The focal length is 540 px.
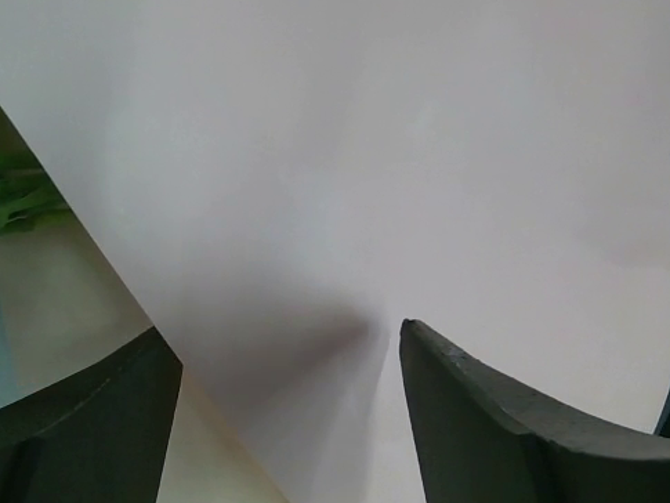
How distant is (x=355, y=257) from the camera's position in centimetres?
16.8

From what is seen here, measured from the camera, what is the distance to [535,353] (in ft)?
0.745

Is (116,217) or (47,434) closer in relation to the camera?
(47,434)

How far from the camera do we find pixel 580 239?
218 mm

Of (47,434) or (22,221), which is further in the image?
(22,221)

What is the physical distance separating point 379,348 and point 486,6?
0.369 feet

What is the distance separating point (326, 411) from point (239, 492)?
0.042m

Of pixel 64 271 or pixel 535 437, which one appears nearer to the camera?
pixel 535 437

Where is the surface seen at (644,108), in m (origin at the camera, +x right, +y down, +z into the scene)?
(0.118, -0.054, 0.216)

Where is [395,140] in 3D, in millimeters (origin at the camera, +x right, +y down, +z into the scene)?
(18, -33, 164)

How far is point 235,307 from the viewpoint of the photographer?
15.0cm

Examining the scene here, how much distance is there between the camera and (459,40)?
167mm

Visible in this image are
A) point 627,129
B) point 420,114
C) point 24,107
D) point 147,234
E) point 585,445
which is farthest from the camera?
point 627,129

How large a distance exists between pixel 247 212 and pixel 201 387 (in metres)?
0.055

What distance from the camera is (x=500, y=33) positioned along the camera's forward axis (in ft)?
0.571

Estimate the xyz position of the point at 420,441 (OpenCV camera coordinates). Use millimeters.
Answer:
(20, 45, 128)

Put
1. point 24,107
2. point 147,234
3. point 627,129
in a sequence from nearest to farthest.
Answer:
1. point 24,107
2. point 147,234
3. point 627,129

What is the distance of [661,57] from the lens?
0.214m

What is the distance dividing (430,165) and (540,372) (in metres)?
0.113

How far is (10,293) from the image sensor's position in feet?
0.416

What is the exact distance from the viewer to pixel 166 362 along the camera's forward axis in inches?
5.07

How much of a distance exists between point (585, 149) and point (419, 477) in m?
0.139

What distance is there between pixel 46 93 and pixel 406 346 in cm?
10.6
